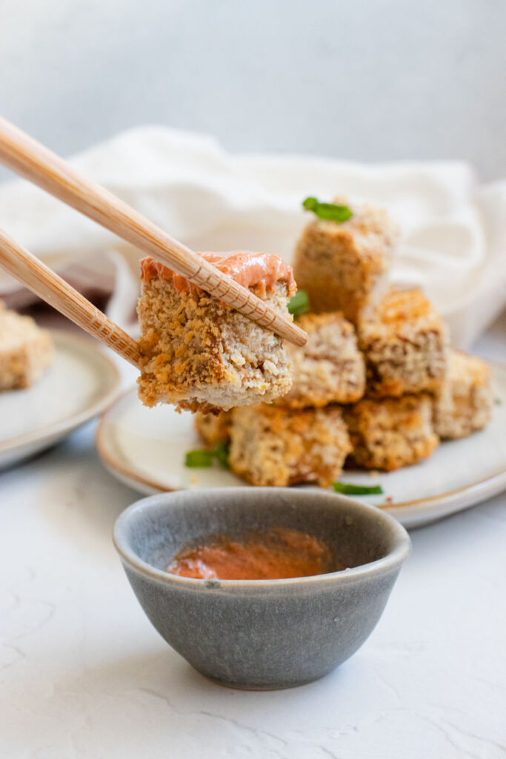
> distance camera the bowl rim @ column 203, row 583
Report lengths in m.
0.332 metres
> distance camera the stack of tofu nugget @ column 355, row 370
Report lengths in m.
0.462 metres
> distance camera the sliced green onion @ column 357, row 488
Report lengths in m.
0.449 metres
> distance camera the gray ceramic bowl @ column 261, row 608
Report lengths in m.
0.333 metres
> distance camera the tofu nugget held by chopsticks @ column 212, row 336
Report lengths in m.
0.316 metres
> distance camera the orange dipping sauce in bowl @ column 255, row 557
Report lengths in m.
0.374 metres
